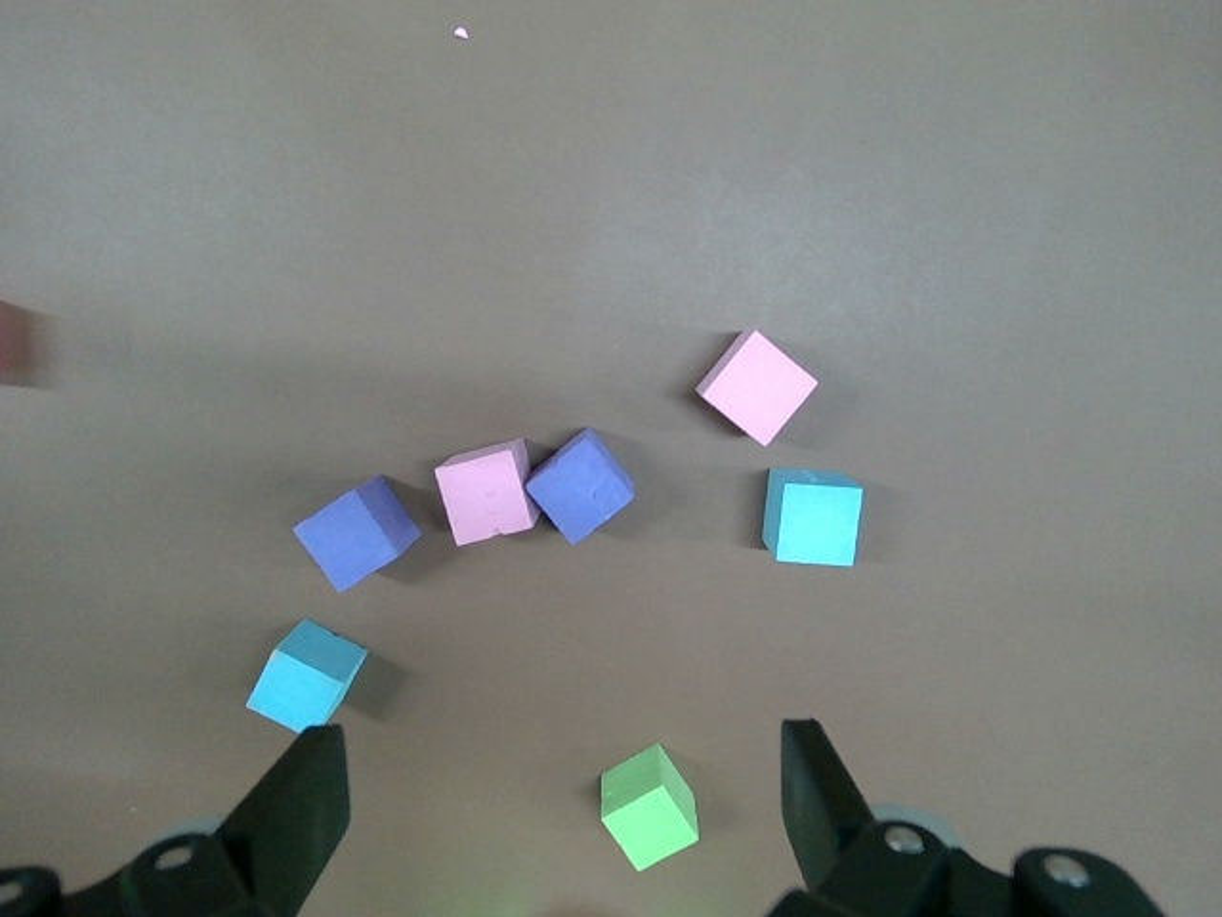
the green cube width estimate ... 8 cm.
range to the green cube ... 60 cm.
